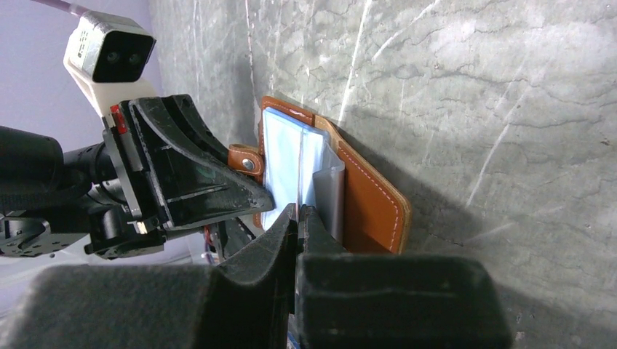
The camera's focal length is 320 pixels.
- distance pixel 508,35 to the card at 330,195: 4 in
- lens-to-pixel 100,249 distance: 15 in
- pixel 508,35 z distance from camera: 4 in
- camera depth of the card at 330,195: 6 in
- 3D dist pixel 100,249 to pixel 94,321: 17 in
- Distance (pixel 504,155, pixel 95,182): 11 in
